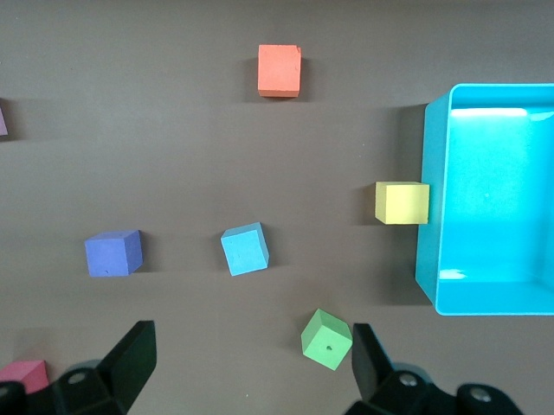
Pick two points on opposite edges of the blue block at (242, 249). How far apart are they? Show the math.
Actual size ~ 6.2 cm
Endpoints: (225, 254), (264, 244)
Size in pixels = sqrt((264 - 225)**2 + (254 - 244)**2) = 40 px
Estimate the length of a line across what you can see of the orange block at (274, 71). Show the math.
Actual size ~ 5.8 cm
Endpoints: (258, 71), (299, 71)
Size in pixels = 299 - 258 = 41 px
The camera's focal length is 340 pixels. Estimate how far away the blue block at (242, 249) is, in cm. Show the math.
Distance from the camera = focal length * actual size / size in pixels = 340 * 6.2 / 40 = 52.7 cm
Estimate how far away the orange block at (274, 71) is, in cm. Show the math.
Distance from the camera = focal length * actual size / size in pixels = 340 * 5.8 / 41 = 48.1 cm
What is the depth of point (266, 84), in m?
0.476
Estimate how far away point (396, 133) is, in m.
0.539
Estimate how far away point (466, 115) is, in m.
0.532
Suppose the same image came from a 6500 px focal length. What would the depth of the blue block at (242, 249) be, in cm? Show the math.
Distance from the camera = focal length * actual size / size in pixels = 6500 * 6.2 / 40 = 1007.5 cm
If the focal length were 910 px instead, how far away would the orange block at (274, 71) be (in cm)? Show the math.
Distance from the camera = focal length * actual size / size in pixels = 910 * 5.8 / 41 = 128.7 cm
